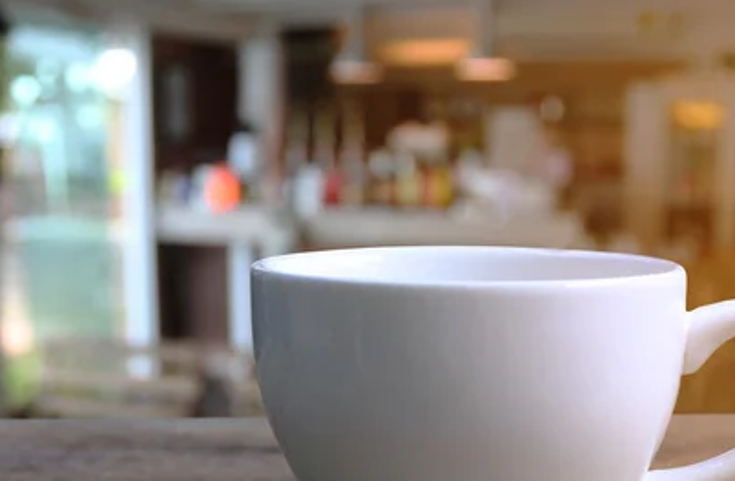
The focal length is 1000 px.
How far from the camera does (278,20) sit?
4970mm

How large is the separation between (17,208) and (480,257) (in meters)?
3.37

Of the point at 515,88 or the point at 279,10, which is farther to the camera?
the point at 515,88

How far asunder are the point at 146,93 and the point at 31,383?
138 centimetres

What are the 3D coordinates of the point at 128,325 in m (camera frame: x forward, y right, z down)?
(4.39, -1.05, 0.37)

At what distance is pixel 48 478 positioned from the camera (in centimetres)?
44

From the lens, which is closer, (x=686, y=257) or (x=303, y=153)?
(x=686, y=257)

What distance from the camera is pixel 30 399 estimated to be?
3.56 m

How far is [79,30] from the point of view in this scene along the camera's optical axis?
398cm

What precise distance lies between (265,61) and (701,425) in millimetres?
4683

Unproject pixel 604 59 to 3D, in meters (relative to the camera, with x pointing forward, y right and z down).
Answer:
(5.06, 1.19, -0.91)

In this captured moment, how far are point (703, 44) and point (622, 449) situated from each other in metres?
4.89

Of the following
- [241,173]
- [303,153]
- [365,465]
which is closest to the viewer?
[365,465]

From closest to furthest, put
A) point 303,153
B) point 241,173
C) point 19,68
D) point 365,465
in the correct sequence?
point 365,465, point 19,68, point 241,173, point 303,153

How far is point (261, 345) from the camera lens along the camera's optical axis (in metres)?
0.32

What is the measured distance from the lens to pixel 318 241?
369 cm

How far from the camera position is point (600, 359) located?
0.29 meters

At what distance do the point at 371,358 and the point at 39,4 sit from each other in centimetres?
352

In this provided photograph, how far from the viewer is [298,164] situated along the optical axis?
17.3 ft

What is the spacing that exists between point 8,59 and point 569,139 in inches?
129

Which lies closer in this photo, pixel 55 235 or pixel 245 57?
pixel 55 235

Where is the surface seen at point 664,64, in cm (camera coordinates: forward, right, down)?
(506, 149, -88)

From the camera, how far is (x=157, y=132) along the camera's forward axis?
4.42 meters
